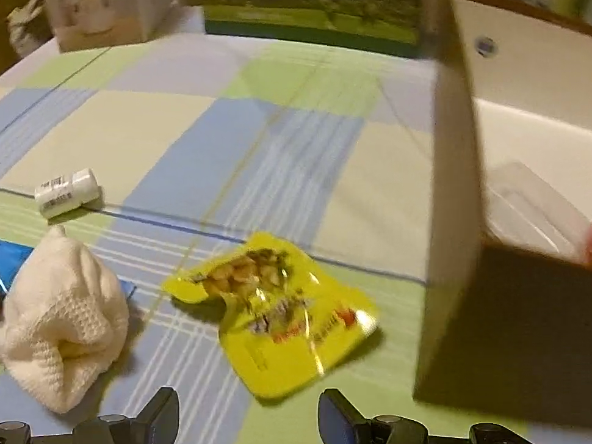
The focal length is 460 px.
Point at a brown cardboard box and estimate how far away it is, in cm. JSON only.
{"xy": [525, 334], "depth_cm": 15.2}
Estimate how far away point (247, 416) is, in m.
0.22
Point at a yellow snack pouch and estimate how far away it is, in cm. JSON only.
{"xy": [291, 323], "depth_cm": 24.2}
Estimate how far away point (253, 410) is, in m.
0.22
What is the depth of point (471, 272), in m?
0.14
